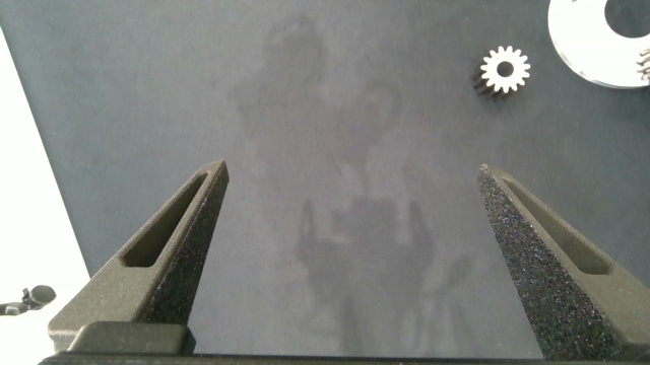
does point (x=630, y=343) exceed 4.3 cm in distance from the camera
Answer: Yes
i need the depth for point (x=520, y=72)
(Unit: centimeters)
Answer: Around 29.1 cm
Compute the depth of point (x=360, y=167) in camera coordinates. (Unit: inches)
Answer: Around 12.9 in
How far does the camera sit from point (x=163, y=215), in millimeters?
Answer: Around 92 mm
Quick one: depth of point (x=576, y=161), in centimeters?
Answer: Around 30.9 cm
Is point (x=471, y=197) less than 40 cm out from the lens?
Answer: Yes
